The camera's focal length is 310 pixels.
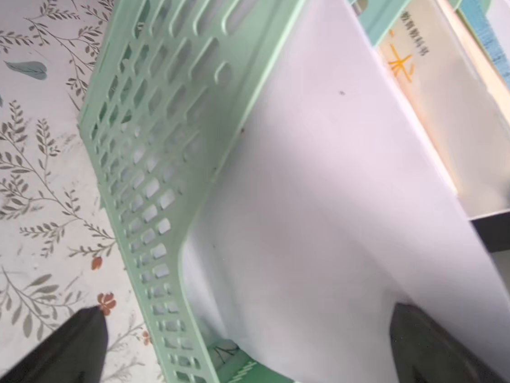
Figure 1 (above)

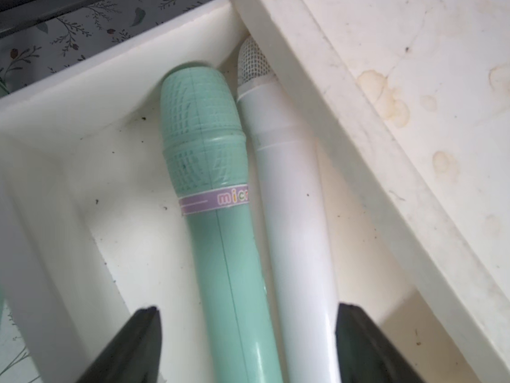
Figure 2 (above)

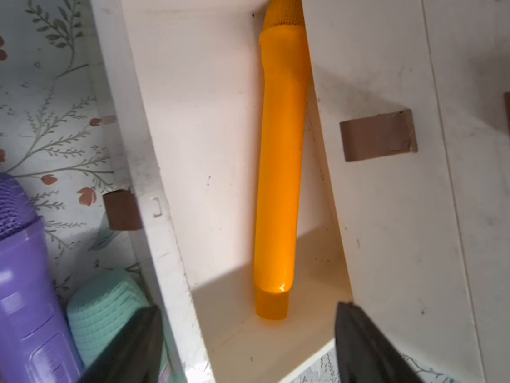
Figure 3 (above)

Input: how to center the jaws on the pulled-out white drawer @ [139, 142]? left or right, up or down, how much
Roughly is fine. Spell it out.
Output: Left: two inches; up: one inch
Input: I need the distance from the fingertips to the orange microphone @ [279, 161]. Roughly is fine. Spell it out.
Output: Six inches
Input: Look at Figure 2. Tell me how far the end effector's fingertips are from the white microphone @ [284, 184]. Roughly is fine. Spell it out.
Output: Three inches
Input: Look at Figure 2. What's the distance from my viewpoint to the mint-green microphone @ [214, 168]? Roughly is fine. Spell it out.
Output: Six inches
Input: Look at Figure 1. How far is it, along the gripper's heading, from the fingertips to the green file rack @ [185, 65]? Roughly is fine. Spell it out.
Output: Three inches
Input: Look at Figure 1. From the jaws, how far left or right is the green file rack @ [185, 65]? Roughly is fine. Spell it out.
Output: Left: one inch
